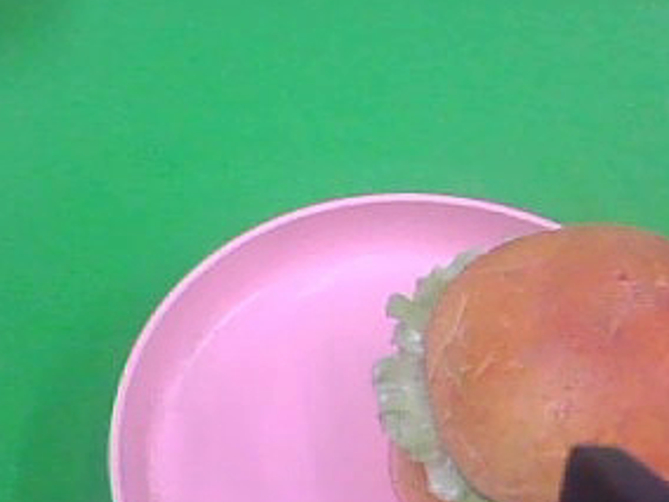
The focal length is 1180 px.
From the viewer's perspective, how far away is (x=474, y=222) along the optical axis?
450mm

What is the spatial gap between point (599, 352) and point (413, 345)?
0.229ft

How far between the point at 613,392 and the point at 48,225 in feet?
0.805

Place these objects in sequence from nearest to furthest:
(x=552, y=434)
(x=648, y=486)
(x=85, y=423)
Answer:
(x=648, y=486) → (x=552, y=434) → (x=85, y=423)

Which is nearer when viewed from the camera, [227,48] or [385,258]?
[385,258]

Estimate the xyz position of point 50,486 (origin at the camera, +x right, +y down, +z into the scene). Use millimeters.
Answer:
(-96, 80, 396)

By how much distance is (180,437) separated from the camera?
0.405m

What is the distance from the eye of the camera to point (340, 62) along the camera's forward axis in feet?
1.783

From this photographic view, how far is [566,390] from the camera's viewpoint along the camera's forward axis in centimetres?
32.2

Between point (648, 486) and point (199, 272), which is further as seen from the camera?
point (199, 272)

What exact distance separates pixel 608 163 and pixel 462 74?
0.079 m

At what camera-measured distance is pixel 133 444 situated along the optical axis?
392 millimetres

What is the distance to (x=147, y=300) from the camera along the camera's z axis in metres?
0.449

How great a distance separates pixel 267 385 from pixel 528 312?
4.76 inches

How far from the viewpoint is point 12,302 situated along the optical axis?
44.4cm

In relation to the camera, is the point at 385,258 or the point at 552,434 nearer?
the point at 552,434

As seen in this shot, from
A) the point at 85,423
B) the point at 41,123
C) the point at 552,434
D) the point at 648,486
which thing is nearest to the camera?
the point at 648,486

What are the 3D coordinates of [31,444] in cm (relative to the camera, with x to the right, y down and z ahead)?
(-10.5, 6.7, 40.6)

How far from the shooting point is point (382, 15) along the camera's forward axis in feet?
1.862

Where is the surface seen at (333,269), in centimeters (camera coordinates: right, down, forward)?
(-0.1, 0.7, 45.2)

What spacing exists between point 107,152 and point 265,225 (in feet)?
0.328

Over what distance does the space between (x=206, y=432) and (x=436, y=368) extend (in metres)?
0.096

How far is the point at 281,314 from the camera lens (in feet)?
1.445
